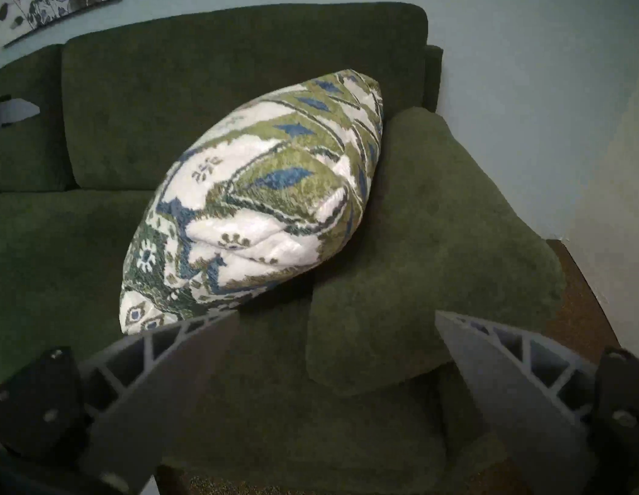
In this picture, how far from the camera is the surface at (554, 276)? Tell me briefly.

It's 0.22 m away.

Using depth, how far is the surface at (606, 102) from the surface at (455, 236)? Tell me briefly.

They're about 1.25 m apart.

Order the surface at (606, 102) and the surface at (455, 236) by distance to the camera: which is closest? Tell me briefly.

It looks like the surface at (455, 236) is nearer.

